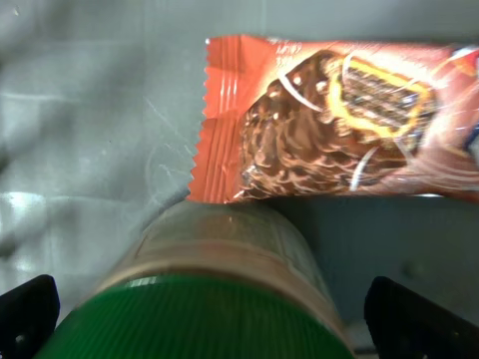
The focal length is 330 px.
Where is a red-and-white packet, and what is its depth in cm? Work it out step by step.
Position in the image: (342, 118)
Edge pixels: (357, 193), (359, 42)
Size in pixels = sqrt((359 - 357)^2 + (193 - 42)^2) = 151 px
Real size ≈ 4.1 cm
Distance = focal length * real size / size in pixels = 330 * 4.1 / 151 = 9.0 cm
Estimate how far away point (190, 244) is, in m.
0.075
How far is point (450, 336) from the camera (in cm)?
6.2
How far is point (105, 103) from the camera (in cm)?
11.6
